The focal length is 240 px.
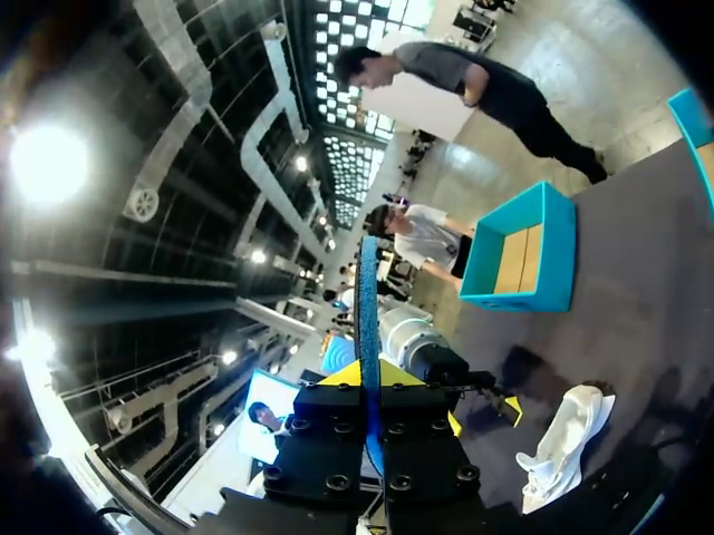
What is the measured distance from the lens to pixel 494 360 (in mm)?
624

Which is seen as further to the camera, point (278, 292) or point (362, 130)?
point (278, 292)

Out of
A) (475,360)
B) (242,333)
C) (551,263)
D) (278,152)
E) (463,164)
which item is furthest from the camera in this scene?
(242,333)

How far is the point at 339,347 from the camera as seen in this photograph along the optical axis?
127.29 inches

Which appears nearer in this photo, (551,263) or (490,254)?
(551,263)

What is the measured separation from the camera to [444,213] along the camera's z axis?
1.669m

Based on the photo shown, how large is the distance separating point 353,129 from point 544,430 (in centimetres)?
761.3

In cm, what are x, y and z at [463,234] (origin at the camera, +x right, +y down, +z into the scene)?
(71.0, -30.7, 172.5)

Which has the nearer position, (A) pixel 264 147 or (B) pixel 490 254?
(B) pixel 490 254

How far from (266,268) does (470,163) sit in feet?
19.702

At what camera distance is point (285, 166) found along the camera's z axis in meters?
5.966

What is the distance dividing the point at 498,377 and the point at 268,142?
6273 mm

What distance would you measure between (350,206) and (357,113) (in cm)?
298.0

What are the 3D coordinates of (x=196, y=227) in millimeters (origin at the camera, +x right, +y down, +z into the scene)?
(-3561, -933, 3727)

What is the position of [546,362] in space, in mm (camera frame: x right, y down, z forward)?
(413, 212, 418)

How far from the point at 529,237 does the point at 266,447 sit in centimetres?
263.9

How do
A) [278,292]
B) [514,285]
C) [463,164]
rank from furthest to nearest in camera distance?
[278,292] → [463,164] → [514,285]

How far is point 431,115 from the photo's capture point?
460.8 centimetres

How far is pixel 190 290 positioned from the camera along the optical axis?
4036mm

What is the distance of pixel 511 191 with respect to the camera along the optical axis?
7.052 feet

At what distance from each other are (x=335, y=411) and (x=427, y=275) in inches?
165.17

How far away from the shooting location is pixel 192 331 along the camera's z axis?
4042mm

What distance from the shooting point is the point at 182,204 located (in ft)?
10.208
